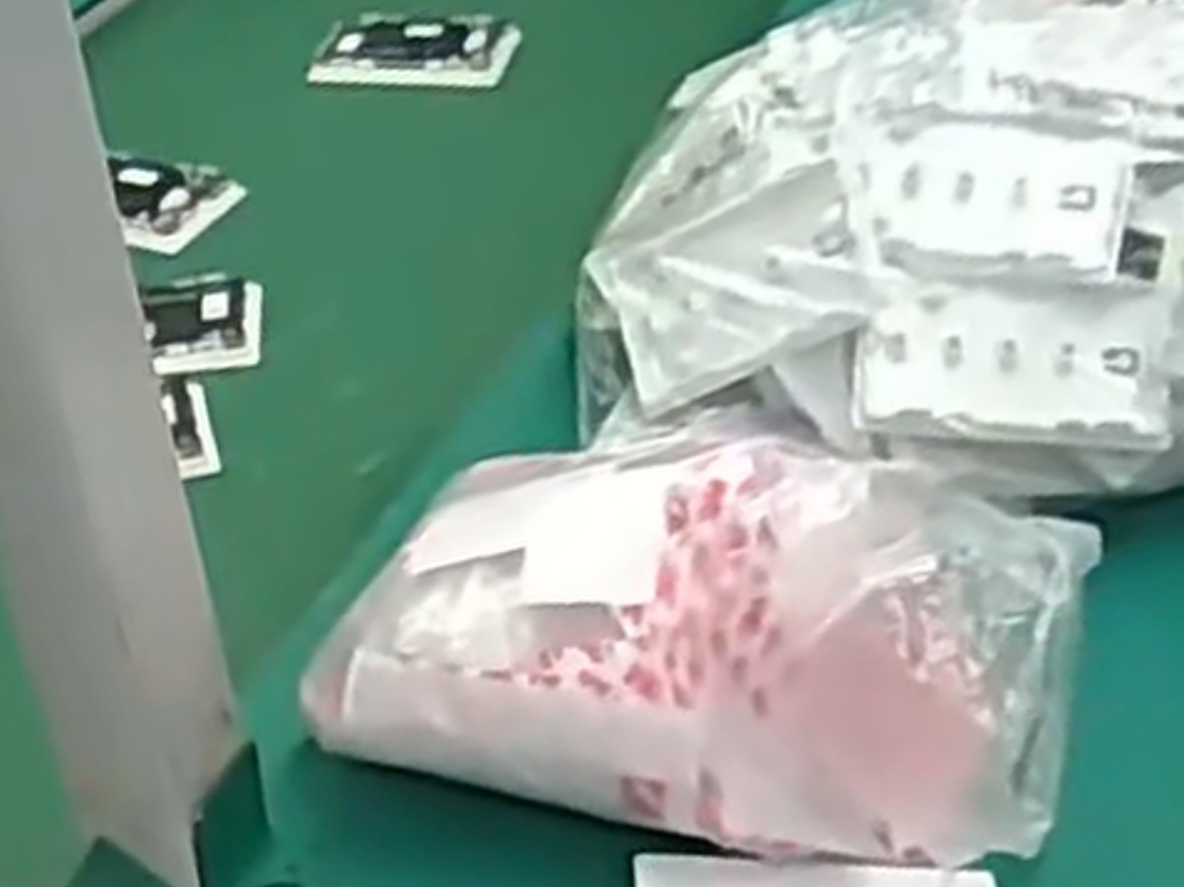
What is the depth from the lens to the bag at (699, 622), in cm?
55.5
